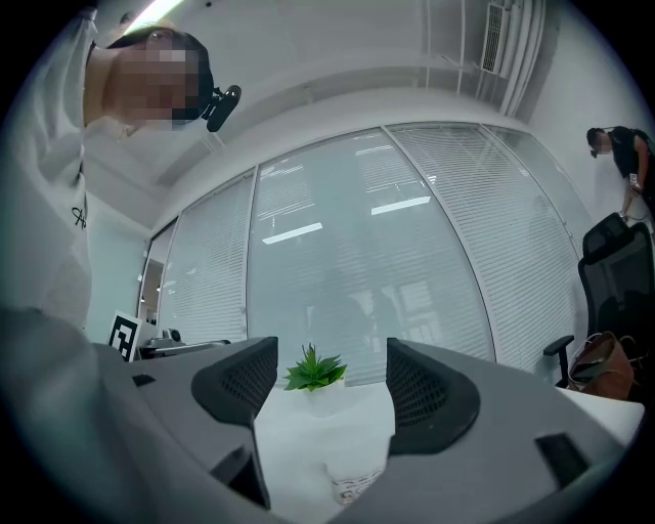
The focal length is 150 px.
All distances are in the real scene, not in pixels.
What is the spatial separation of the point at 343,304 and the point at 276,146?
137.9cm

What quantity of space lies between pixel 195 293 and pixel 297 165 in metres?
1.102

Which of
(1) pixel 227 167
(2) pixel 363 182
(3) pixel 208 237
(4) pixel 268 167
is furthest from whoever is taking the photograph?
(1) pixel 227 167

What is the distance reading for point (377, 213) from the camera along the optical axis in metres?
0.706

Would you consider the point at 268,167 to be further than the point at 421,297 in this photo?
Yes

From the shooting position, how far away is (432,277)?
55.8 cm

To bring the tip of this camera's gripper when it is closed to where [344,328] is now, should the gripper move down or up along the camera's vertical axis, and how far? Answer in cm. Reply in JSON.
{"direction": "down", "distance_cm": 19.6}

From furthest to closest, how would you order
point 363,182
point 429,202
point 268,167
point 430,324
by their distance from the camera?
point 268,167
point 363,182
point 429,202
point 430,324

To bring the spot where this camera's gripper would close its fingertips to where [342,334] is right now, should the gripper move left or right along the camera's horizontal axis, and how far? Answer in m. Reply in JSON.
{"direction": "right", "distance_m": 0.052}

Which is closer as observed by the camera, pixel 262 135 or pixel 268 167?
pixel 268 167

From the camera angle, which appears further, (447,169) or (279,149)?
(279,149)

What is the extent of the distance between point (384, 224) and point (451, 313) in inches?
18.59

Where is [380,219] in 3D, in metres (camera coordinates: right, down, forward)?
(0.232, -0.210, 0.692)

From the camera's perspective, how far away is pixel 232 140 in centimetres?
148.9

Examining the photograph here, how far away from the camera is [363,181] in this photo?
0.788 metres

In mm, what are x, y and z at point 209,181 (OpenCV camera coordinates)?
(-1233, -840, 1226)

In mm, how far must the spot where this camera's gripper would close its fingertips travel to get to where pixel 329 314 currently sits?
523

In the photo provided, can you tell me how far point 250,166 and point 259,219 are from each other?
648 mm

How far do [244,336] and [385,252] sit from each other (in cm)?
74.9

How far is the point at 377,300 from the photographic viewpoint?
0.585 m

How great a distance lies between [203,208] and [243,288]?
3.369ft

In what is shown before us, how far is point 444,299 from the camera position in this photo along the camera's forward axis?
520 mm

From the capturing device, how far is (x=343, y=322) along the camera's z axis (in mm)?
585

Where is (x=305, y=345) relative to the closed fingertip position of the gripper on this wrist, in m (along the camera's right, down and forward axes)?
(-0.096, 0.278, 0.479)

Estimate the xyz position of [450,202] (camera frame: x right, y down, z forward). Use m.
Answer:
(0.597, -0.309, 0.628)

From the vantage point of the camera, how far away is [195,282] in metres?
0.837

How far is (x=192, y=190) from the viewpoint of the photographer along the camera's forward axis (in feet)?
4.215
